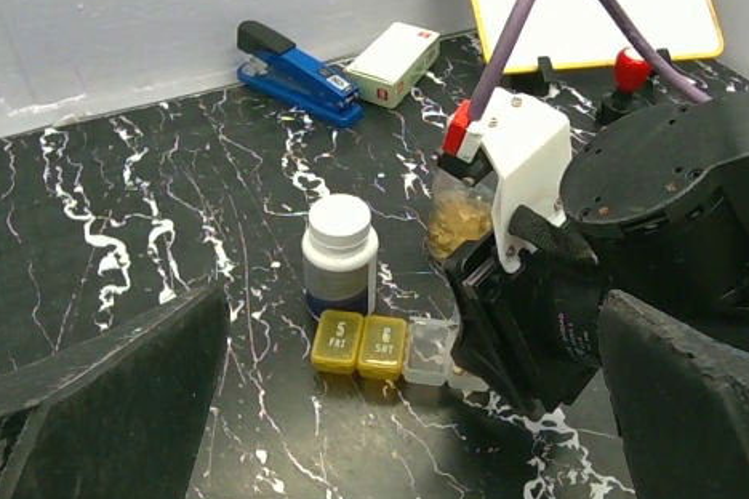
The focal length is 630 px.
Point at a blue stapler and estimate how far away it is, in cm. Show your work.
Position in the image: (280, 71)
Edges: (238, 46), (361, 108)
Apparent size = sqrt((361 - 238)^2 + (108 - 46)^2) = 138 px
Actual size: about 14.2 cm
Distance = focal length * actual size / apparent size = 630 * 14.2 / 138 = 64.8 cm
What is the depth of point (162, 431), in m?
0.115
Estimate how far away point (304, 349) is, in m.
0.425
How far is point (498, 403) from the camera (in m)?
0.404
